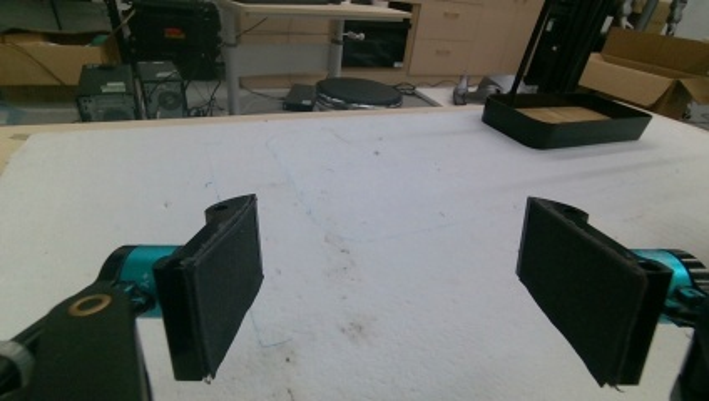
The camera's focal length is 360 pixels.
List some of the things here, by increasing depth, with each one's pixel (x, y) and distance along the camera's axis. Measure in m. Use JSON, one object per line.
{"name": "white desk", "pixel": [390, 239], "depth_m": 0.234}
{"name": "black tray", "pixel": [504, 114], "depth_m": 0.412}
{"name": "black round stool", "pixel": [341, 92], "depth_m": 1.226}
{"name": "cardboard box", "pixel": [652, 72], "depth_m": 1.525}
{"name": "white desk", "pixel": [241, 60], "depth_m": 1.709}
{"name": "cardboard box", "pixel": [32, 57], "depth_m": 1.852}
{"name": "wooden drawer cabinet", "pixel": [430, 57], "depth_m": 2.505}

